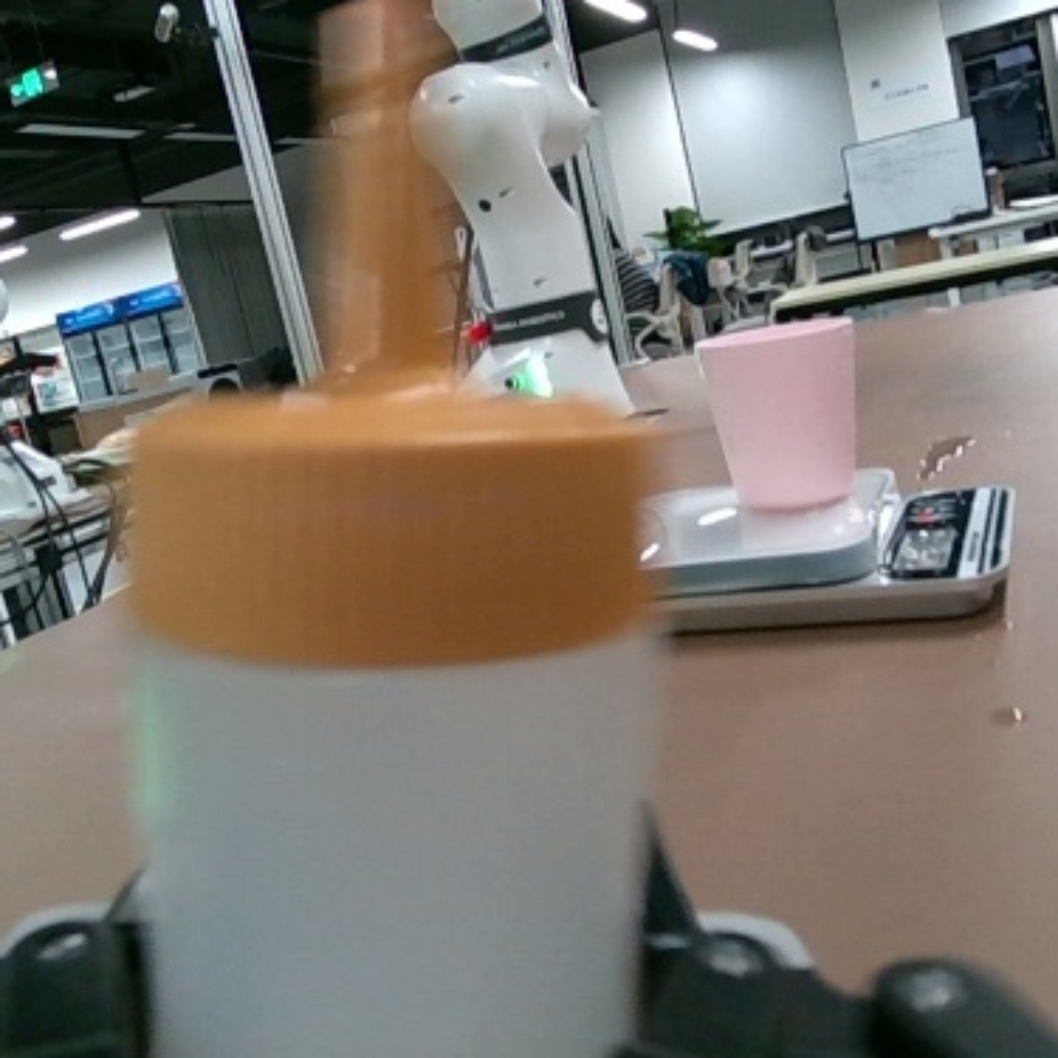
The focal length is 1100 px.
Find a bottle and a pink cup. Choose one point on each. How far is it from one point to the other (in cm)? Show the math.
Bottle: pixel (396, 709), depth: about 9.0 cm
Pink cup: pixel (780, 379), depth: about 50.4 cm
Offset in the image plane: about 15.0 cm
Depth offset = 50.4 - 9.0 = 41.4 cm
Total distance = sqrt(offset in the image plane^2 + depth offset^2) = sqrt(15.0^2 + 41.4^2) = 44.0 cm
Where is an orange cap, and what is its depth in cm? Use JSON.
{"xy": [385, 517], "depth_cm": 8.9}
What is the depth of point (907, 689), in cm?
39.0
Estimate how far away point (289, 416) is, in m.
0.093
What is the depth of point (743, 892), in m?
0.292
